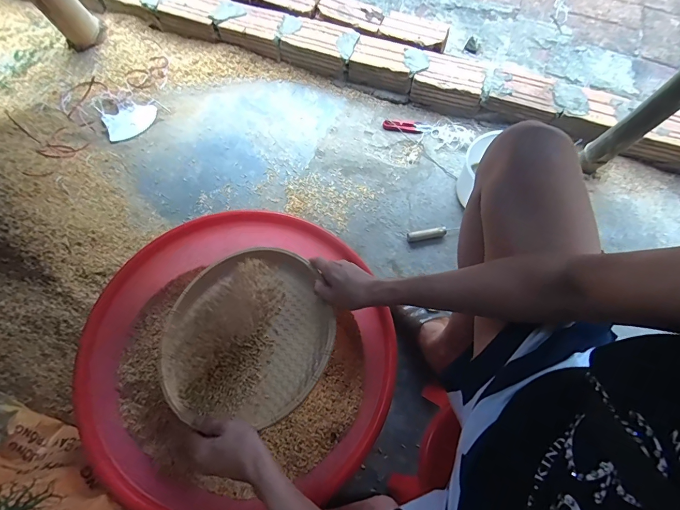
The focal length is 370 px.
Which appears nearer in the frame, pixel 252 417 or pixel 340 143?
pixel 252 417

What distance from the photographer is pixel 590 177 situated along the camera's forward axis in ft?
2.856

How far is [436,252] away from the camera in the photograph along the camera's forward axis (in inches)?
31.03

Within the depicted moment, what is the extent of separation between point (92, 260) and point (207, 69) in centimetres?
57.6

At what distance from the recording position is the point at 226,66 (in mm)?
970

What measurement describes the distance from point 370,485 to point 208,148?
2.539 ft

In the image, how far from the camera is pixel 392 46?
932 mm

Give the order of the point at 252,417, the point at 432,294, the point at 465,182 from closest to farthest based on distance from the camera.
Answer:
the point at 432,294, the point at 252,417, the point at 465,182

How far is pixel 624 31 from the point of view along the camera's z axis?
1.036 m

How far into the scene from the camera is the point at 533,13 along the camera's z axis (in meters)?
1.075

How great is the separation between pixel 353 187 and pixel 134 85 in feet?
2.018

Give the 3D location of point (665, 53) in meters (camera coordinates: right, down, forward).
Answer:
(0.888, -0.550, 1.012)

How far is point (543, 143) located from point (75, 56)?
1.138 meters

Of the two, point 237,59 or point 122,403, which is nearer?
point 122,403

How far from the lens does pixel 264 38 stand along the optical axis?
3.055 feet

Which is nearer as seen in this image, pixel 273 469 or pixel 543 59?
pixel 273 469

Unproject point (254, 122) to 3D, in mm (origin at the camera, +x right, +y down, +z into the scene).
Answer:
(-210, -325, 911)

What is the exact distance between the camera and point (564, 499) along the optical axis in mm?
250

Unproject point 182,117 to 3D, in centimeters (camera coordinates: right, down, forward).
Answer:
(-38.1, -33.3, 89.6)

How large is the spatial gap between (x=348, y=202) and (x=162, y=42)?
68.9 cm

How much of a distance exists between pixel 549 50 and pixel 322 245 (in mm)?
895

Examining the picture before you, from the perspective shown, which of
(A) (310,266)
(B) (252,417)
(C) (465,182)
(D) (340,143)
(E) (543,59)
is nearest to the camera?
(B) (252,417)

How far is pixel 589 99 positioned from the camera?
0.870m
